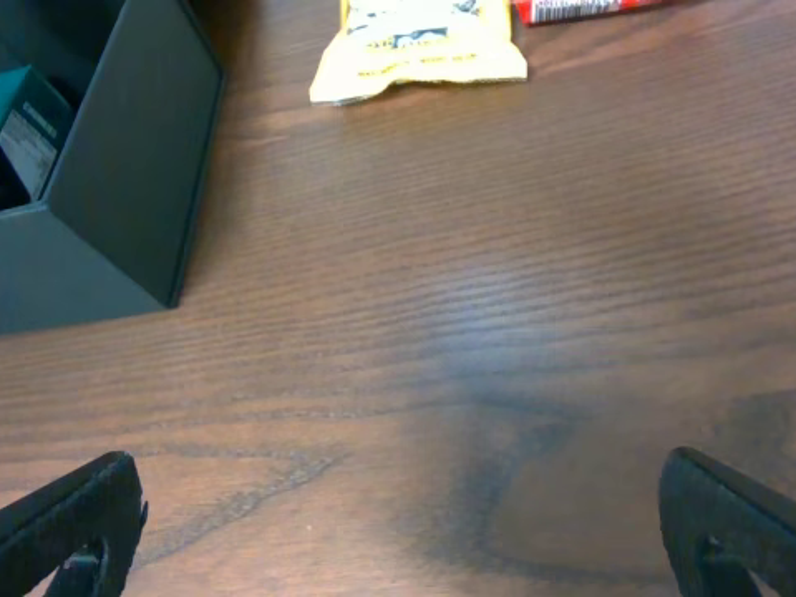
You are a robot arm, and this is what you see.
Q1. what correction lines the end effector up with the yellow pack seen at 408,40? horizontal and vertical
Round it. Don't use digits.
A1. right by one centimetre; up by eight centimetres

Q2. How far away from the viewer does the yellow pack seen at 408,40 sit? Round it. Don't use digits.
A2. twenty-eight centimetres

